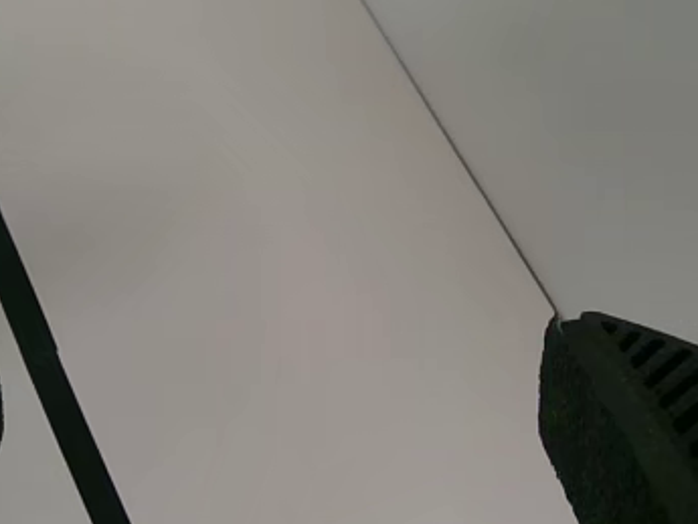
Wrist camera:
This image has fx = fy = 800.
Q1. Give the depth of pixel <642, 312> relative to the camera. Measure in centimeters.
A1. 47.7

Q2. how far pixel <49, 286> from pixel <310, 326>
Measure in centimeters.
A2. 15.9

Q3. How far would I have to move to get from pixel <642, 312> to pixel <114, 399> in a straight line? Measure in centimeters.
A3. 31.4

Q4. what is distance of pixel <49, 286> to the camera
Measure in centimeters.
A4. 46.9

Q5. what depth is pixel <310, 326> at
Measure in centimeters.
A5. 49.6

